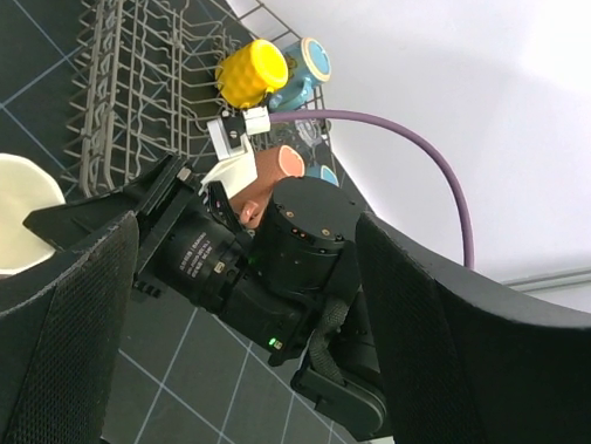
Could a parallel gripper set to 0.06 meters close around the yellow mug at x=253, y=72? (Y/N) N
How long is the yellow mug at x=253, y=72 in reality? 0.11 meters
